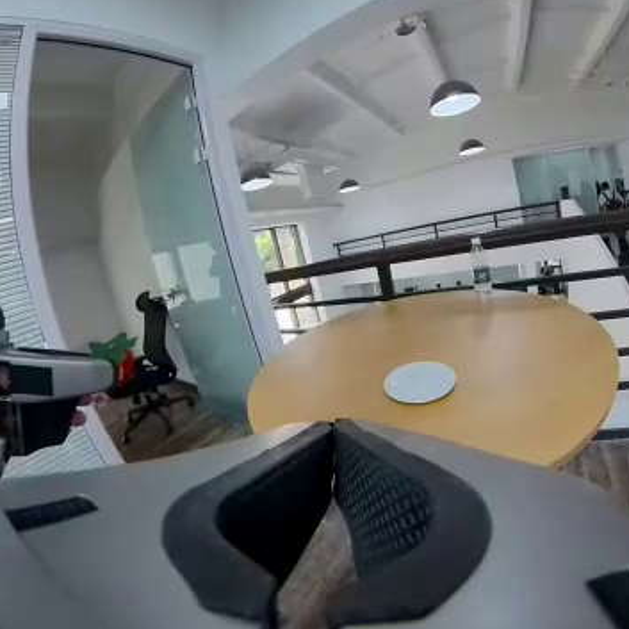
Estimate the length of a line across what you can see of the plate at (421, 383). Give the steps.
Actual span ≈ 15.6 cm
Opposite edges: (383, 383), (455, 383)
Apparent span = 455 - 383 = 72 px
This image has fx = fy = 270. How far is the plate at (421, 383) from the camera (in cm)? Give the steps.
Depth = focal length * actual span / apparent span = 270 * 15.6 / 72 = 58.5 cm
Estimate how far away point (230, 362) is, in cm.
172.8
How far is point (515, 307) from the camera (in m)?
0.798
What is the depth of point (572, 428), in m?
0.306
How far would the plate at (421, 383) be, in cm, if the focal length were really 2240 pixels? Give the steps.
Depth = focal length * actual span / apparent span = 2240 * 15.6 / 72 = 485.3 cm
